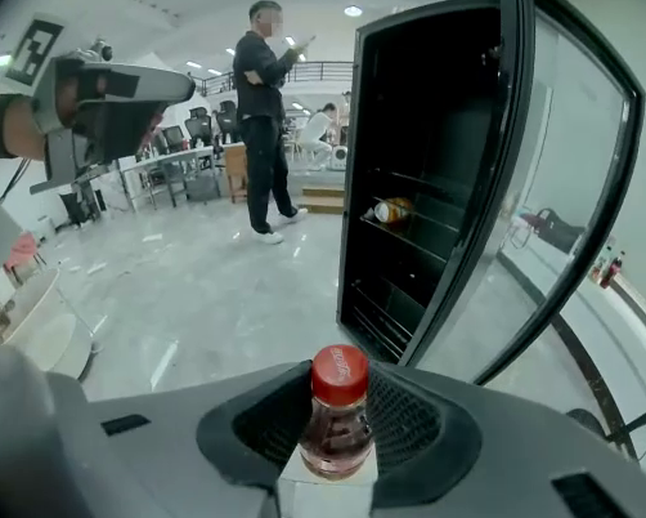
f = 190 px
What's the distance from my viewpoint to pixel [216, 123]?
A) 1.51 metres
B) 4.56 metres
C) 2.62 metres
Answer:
C) 2.62 metres
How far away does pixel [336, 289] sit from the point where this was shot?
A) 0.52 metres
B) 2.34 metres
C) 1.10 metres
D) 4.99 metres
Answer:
C) 1.10 metres
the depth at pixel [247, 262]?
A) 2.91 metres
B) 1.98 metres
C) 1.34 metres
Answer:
C) 1.34 metres
